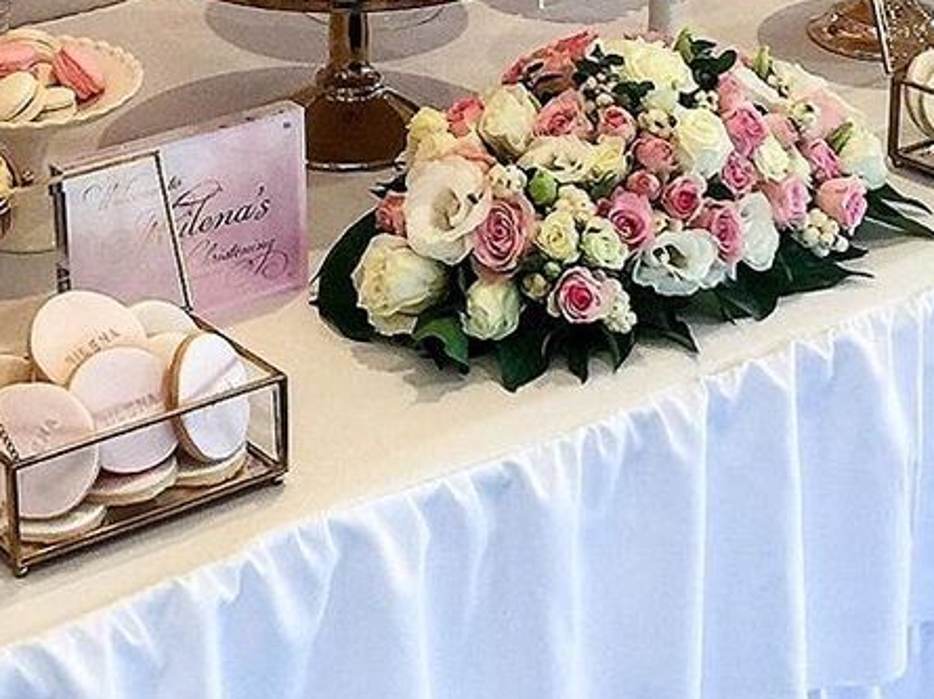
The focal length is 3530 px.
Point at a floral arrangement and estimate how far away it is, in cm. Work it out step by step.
Pixel: (611, 204)
Edge pixels: (317, 276), (880, 145)
Size in the image = sqrt((880 - 317)**2 + (276 - 145)**2) = 578 px
Real size ~ 38.8 cm
Depth = focal length * real size / size in the image = 3530 * 38.8 / 578 = 237.0 cm
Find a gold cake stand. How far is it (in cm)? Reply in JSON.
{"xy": [349, 68], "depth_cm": 272.9}
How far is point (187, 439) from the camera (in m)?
2.20
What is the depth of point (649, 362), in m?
2.38
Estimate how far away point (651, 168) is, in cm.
236.3
